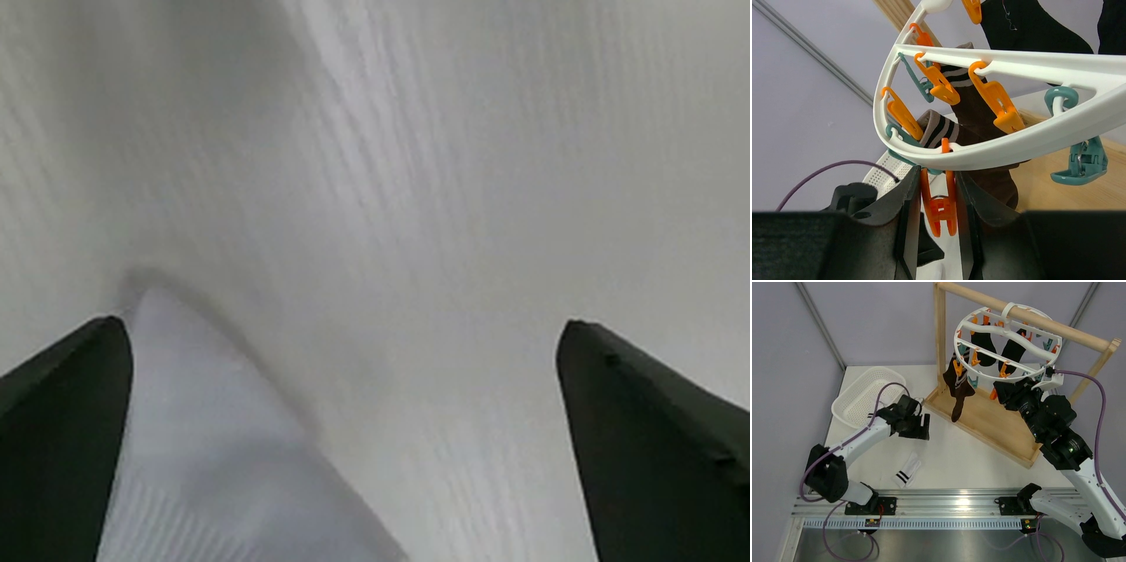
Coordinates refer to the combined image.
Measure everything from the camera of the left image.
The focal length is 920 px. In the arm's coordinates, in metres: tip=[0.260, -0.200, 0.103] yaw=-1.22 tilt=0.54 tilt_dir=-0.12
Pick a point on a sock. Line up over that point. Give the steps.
Sock: pixel (223, 558)
Where the gripper would land: (258, 168)
Offset right in the picture: about -0.015 m
Offset up in the picture: about -0.121 m
Picture right, in the arm's axes = (cos(yaw), sin(yaw)) = (cos(-1.22), sin(-1.22)) = (0.344, -0.939)
Picture up, in the arm's axes = (-sin(yaw), cos(yaw)) = (0.939, 0.344)
Move = offset right * picture right + offset up * picture up = -0.015 * (0.344, -0.939) + (-0.121) * (0.939, 0.344) = (-0.119, -0.028) m
Goal = tip + move = (0.260, -0.200) + (-0.119, -0.028) = (0.141, -0.228) m
Distance to move = sqrt((-0.119)^2 + (-0.028)^2) = 0.122 m
Lined up already (within 0.02 m)? 0.122 >= 0.02, so no
